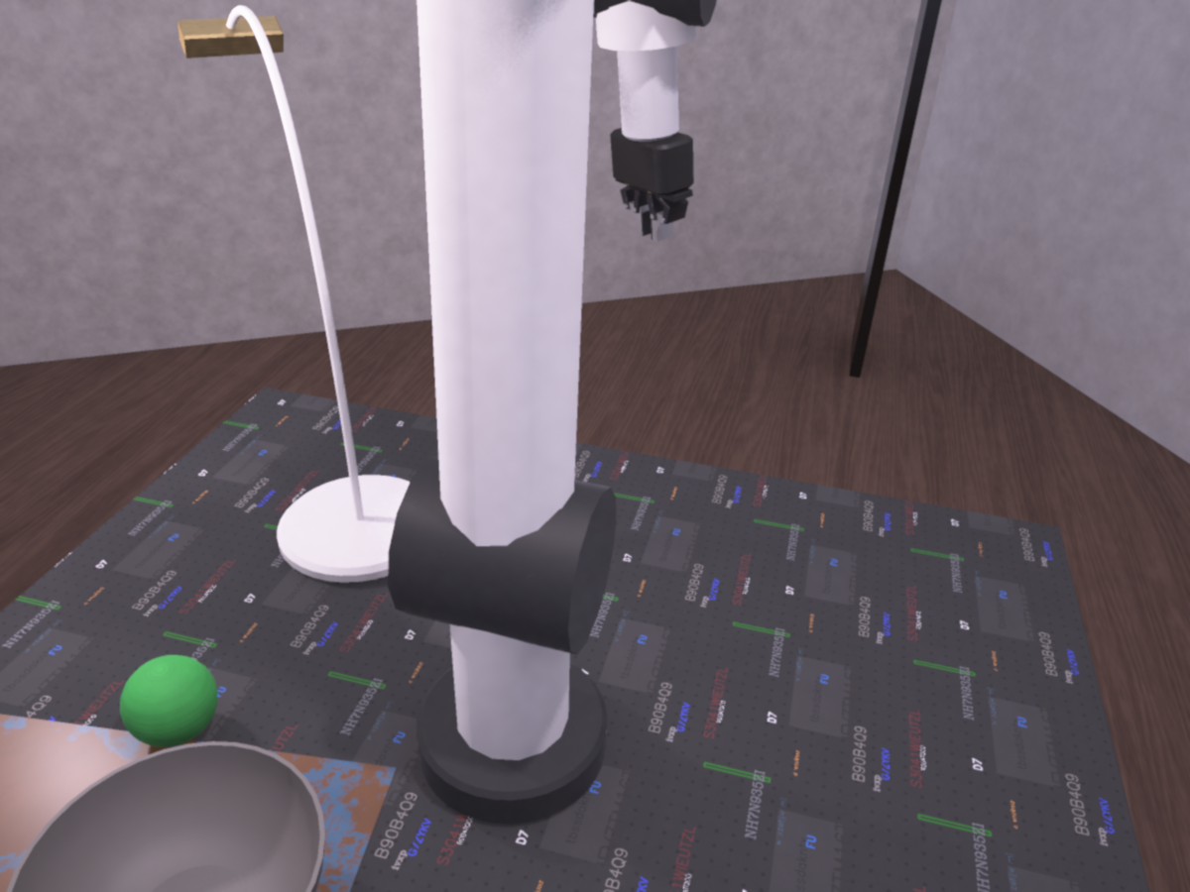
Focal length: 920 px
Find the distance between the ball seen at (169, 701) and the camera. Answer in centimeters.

66.0 cm

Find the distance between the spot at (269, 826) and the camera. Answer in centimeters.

62.0 cm

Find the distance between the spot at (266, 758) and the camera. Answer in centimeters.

61.8 cm

